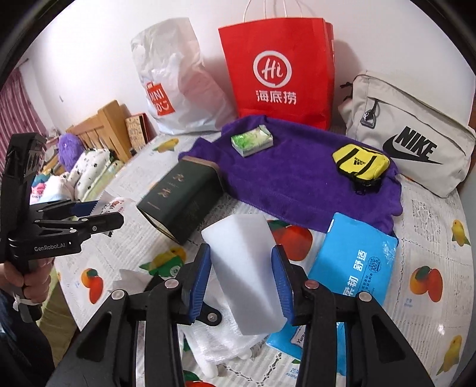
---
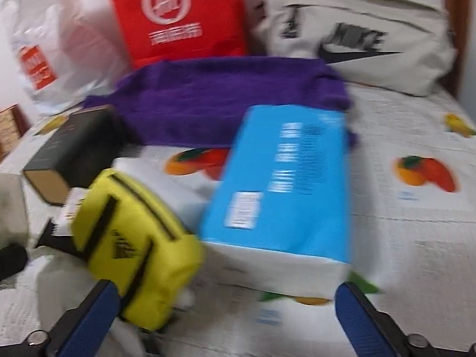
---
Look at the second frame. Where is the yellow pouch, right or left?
Left
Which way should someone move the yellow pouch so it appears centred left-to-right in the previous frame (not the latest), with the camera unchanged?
Left
